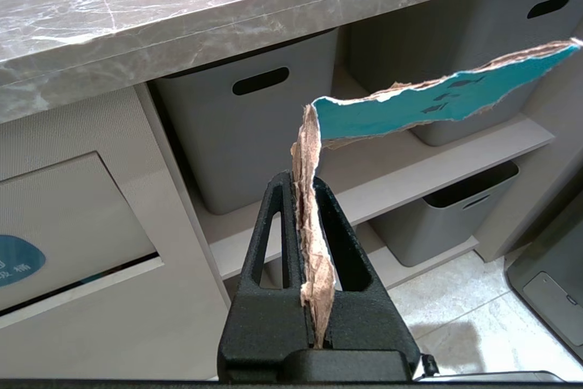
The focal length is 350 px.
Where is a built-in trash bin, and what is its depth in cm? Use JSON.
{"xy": [425, 227], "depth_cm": 84.0}
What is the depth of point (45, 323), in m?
0.459
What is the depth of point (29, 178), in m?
0.309
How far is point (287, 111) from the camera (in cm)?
52.6
